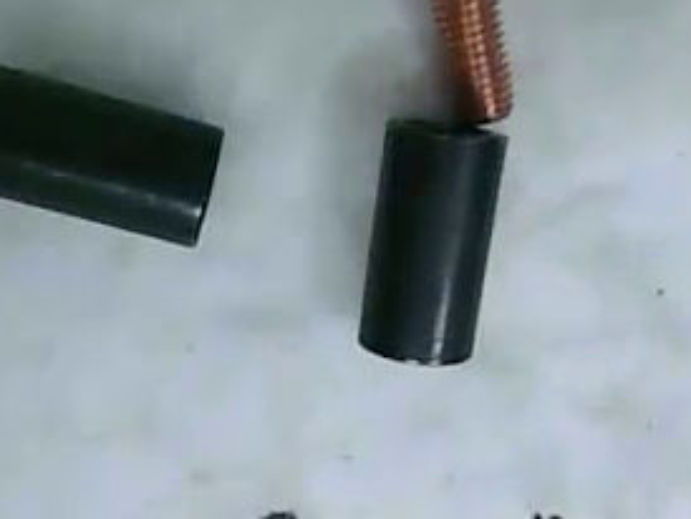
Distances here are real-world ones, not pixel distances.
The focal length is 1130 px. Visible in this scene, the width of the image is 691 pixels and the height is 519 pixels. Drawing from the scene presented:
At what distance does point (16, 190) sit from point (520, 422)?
8.4 cm

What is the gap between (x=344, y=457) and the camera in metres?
0.18

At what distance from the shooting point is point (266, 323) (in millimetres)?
175

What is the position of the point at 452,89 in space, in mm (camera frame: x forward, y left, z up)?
(170, -16, 25)

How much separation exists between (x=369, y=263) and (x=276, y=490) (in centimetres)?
4.1

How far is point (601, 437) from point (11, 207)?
0.322 ft

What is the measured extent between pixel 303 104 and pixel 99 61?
0.03m

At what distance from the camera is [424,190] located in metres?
0.16

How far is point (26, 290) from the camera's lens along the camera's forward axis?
0.17 m

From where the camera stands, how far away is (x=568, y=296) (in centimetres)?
17.7

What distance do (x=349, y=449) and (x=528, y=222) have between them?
1.79 inches

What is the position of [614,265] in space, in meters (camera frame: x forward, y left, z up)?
(0.177, -0.042, -0.001)

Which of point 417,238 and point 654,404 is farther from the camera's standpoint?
point 654,404

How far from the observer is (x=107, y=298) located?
17.3 cm

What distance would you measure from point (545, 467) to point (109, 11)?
0.316ft

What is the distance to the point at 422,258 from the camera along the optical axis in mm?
161

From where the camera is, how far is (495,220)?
17.4 centimetres

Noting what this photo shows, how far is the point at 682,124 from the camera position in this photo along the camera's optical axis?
6.83 inches

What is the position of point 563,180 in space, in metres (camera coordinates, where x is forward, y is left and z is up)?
(0.174, -0.033, 0.012)
